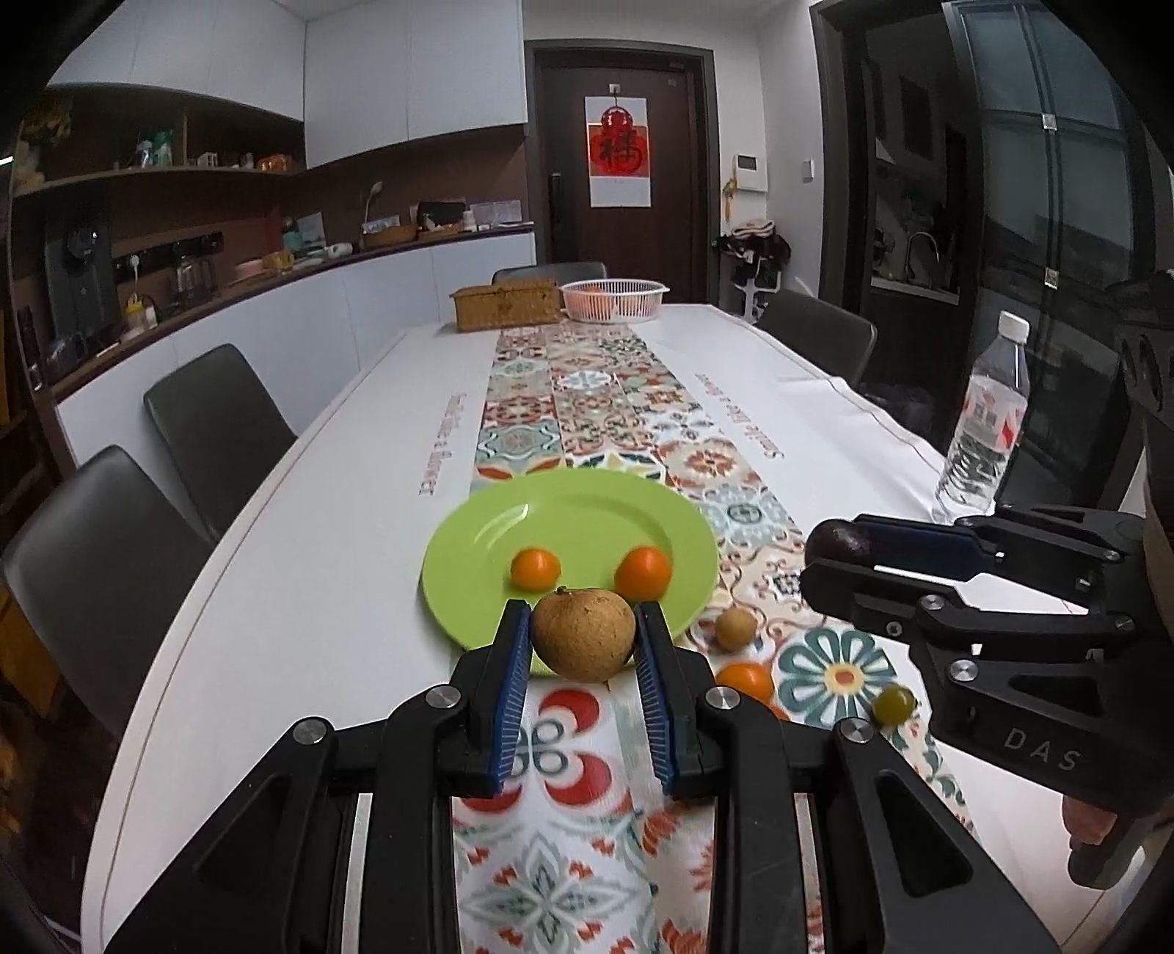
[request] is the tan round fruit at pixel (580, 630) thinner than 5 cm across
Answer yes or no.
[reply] yes
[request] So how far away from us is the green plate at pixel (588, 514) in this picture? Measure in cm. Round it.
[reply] 39 cm
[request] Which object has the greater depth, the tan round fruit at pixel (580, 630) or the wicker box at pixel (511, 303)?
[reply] the wicker box
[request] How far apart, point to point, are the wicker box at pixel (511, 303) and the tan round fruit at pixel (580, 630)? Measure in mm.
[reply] 1025 mm
